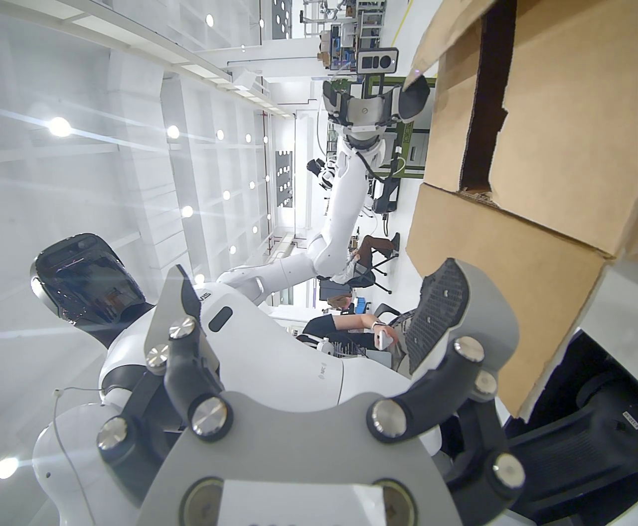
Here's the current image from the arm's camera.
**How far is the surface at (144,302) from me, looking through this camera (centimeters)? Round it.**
56

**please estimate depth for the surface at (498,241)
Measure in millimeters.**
182

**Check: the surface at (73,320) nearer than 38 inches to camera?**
yes

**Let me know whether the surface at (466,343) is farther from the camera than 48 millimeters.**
yes

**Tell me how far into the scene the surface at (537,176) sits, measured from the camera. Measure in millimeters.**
137

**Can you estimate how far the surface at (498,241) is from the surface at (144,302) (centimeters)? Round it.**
68

